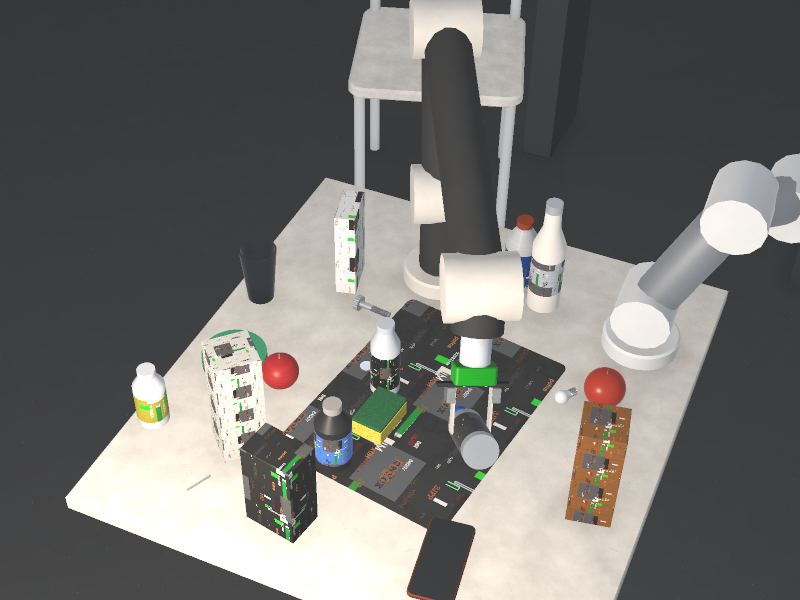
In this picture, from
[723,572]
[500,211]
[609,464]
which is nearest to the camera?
[609,464]

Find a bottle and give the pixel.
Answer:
[547, 261]

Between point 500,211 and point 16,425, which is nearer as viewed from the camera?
point 16,425

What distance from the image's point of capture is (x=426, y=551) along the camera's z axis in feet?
6.152

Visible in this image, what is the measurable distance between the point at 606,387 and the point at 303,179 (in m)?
1.716

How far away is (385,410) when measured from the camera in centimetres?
204.8

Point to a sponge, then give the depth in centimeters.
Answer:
[379,415], 204.0 centimeters

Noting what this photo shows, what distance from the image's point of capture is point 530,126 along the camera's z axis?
11.925ft

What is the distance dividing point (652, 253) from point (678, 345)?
1222 millimetres

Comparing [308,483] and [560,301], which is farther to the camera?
[560,301]

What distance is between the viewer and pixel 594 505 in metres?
1.897

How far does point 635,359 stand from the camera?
215.8cm

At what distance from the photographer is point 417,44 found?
2.067 metres

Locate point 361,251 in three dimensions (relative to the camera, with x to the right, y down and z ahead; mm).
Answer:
(-71, -90, 2315)

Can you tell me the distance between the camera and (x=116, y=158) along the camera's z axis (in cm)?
364.9

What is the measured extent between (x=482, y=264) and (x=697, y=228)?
1.267ft

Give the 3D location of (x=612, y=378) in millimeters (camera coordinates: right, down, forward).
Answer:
(353, 130, 2073)

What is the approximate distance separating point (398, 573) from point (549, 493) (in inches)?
11.18

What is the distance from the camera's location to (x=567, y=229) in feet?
11.286
